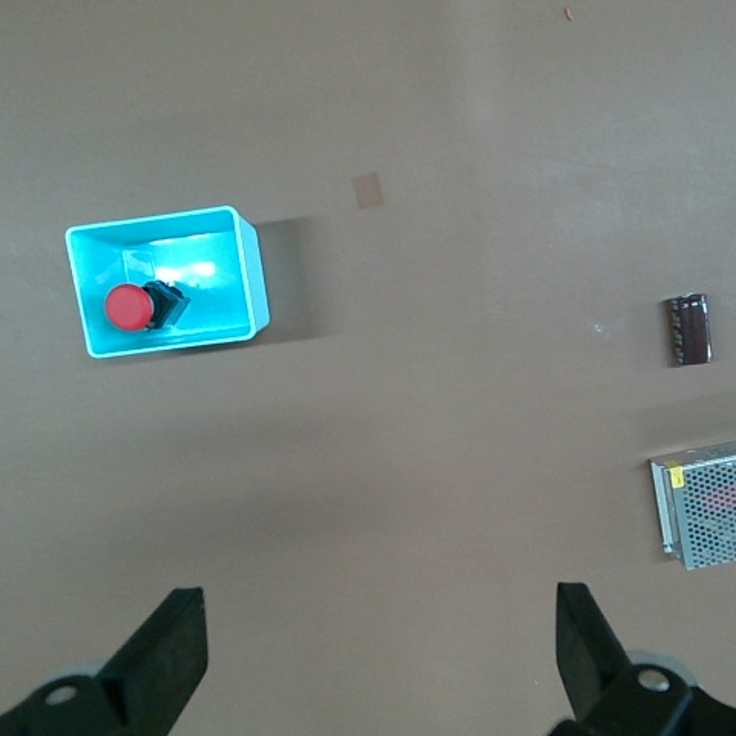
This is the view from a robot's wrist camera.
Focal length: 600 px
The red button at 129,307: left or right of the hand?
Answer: Left, judging by the image.
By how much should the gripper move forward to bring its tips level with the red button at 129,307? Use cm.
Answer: 32.5 centimeters or so.
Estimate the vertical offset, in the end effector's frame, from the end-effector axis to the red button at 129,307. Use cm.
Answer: Go 8.9 centimeters up.
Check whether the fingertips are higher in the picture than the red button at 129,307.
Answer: No.
